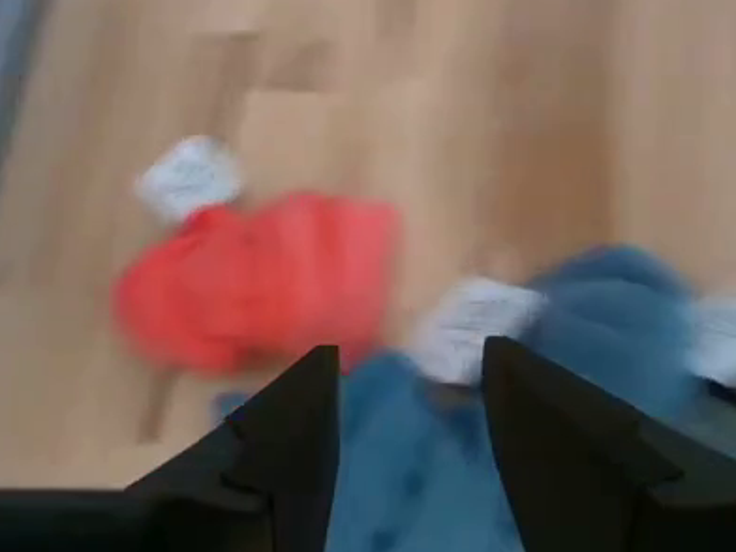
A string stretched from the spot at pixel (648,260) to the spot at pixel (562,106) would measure 3.5 in.
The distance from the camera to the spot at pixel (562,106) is 10.5 in.
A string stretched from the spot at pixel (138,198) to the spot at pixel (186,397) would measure 3.9 in.
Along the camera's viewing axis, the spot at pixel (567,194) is 10.1 in out.
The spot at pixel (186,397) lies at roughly 10.0 in from the camera.
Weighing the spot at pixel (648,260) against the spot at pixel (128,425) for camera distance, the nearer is the spot at pixel (648,260).
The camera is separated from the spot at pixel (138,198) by 11.2 in.
